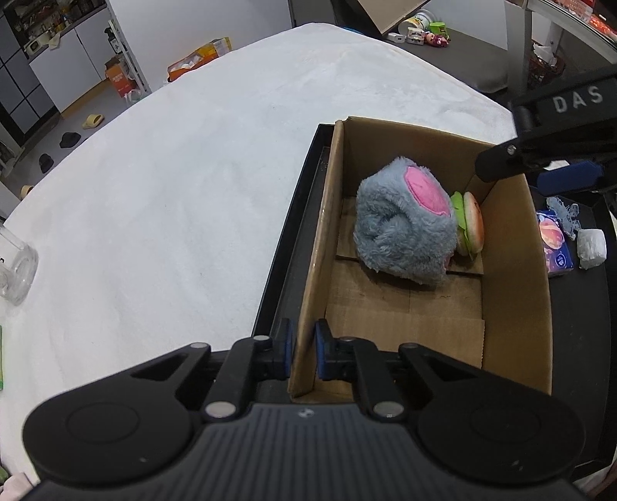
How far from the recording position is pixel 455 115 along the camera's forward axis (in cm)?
33.8

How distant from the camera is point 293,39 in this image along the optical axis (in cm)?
52.1

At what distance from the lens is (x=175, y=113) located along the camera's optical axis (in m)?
0.436

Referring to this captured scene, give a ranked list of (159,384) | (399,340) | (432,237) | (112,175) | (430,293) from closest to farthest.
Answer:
(159,384) → (432,237) → (399,340) → (430,293) → (112,175)

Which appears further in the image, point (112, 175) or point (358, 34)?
point (358, 34)

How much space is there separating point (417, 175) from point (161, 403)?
0.209 m

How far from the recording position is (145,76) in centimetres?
108.0

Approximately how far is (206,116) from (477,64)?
2.071ft

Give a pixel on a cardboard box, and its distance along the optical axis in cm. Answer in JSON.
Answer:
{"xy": [513, 270], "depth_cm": 17.5}

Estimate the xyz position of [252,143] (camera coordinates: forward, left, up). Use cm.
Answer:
(35.8, 6.9, 15.2)

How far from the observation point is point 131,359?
0.239 meters

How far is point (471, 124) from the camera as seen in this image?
32.7 cm

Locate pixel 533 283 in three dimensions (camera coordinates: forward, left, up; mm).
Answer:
(146, -154, -18)

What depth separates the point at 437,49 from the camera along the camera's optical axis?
53.3 centimetres

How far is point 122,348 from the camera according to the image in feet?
0.804

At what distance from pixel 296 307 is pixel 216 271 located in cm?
8.9

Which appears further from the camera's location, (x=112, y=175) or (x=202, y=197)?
(x=112, y=175)

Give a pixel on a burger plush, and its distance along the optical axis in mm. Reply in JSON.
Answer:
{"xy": [472, 222], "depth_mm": 205}

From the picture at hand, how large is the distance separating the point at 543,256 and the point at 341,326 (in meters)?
0.160
